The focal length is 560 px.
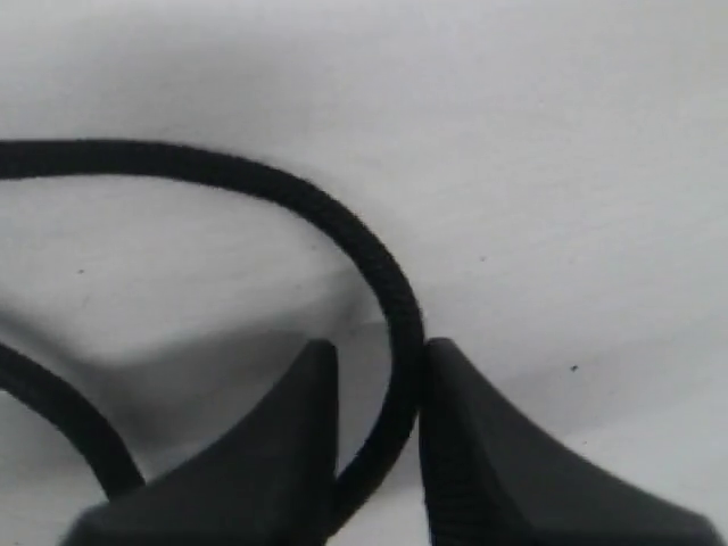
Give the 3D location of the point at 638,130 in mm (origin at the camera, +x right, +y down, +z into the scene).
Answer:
(66, -28, 135)

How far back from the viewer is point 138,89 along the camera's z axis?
0.108 metres

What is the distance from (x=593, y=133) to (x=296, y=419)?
9.6cm

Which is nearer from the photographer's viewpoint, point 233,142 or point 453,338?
point 233,142

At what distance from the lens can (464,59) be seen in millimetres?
121

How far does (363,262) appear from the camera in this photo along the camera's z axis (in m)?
0.116

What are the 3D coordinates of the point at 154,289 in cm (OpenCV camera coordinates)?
(-4.4, 0.8, 11.8)

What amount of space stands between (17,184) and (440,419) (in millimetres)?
90

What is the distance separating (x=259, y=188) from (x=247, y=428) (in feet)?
0.158

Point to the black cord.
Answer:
[284,183]

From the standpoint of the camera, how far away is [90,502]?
0.126 meters

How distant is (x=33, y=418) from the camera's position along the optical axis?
0.118m

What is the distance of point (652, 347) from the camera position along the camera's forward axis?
0.495ft

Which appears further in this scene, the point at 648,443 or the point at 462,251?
the point at 648,443

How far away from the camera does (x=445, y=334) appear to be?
136mm

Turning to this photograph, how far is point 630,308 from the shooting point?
0.146 meters

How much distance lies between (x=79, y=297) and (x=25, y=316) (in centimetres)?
1.1

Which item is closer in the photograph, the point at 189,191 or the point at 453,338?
the point at 189,191
